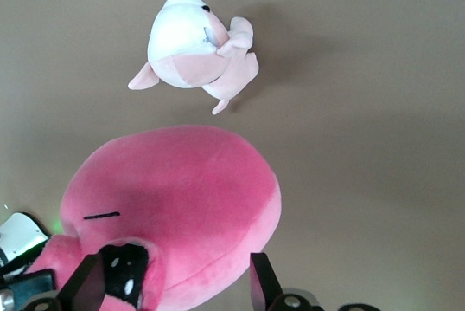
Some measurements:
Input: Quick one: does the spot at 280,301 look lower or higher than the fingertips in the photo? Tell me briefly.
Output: The spot at 280,301 is lower in the photo.
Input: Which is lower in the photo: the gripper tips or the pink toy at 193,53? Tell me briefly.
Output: The gripper tips are lower in the photo.
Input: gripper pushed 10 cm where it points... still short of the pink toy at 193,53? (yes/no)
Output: Yes
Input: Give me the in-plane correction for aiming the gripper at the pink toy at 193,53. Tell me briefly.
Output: 0.7 cm right and 13.6 cm up in the tool frame.
